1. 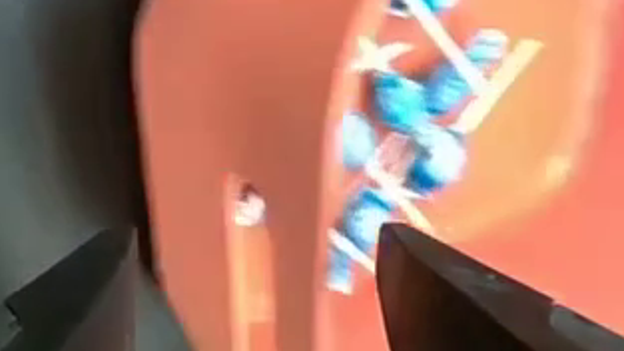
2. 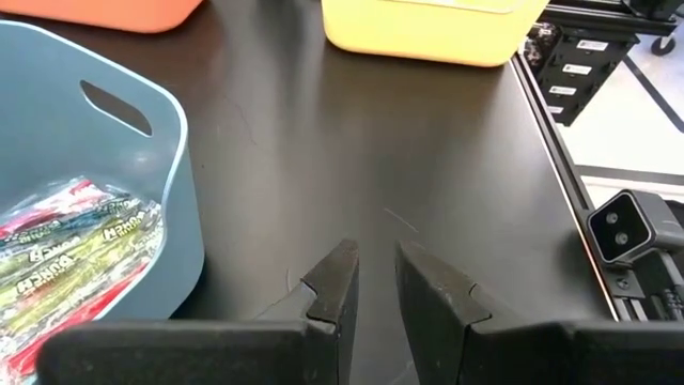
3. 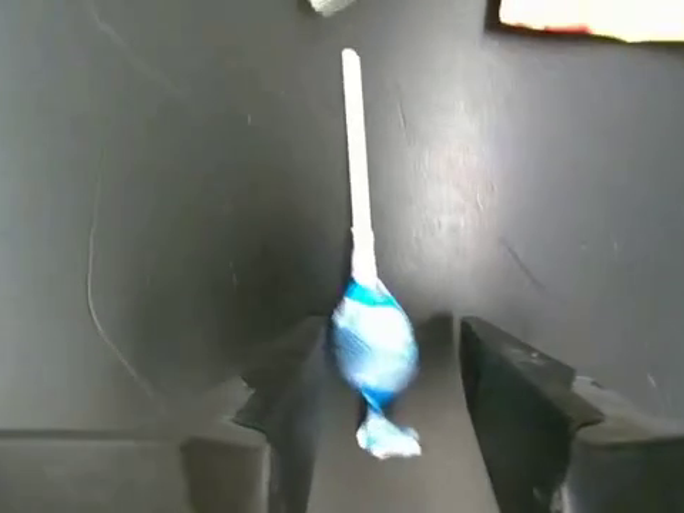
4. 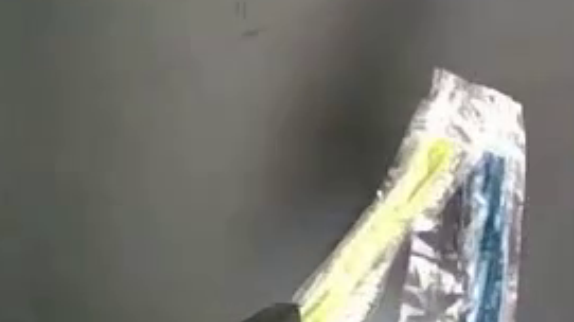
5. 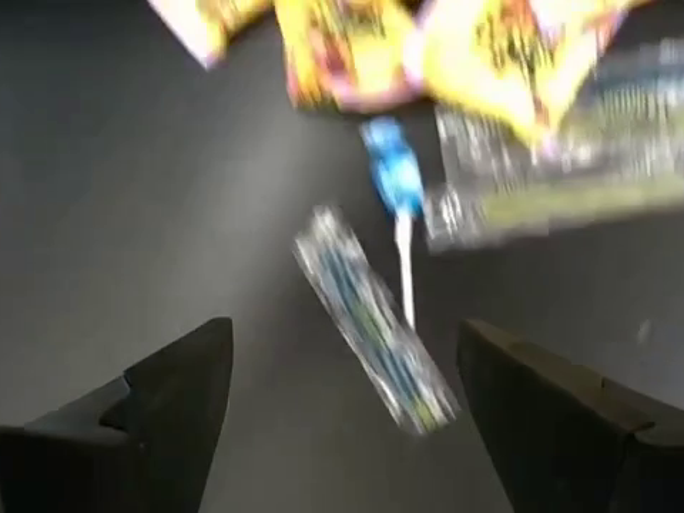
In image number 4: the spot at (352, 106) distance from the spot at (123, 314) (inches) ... 4.0
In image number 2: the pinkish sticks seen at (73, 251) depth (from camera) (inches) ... 9.0
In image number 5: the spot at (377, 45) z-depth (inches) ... 7.7
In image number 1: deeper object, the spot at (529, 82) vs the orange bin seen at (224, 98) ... spot at (529, 82)
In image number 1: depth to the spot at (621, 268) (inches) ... 12.1
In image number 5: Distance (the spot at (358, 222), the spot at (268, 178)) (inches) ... 1.9
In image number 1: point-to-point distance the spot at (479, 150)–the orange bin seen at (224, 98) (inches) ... 7.8
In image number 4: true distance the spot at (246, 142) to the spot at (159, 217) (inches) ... 1.4
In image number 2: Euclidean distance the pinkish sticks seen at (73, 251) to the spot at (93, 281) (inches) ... 1.2
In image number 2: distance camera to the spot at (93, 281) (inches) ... 8.5
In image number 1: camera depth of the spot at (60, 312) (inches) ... 2.7
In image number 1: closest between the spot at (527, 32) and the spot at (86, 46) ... spot at (86, 46)
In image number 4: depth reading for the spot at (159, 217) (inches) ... 8.3
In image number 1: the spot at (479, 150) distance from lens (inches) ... 12.3
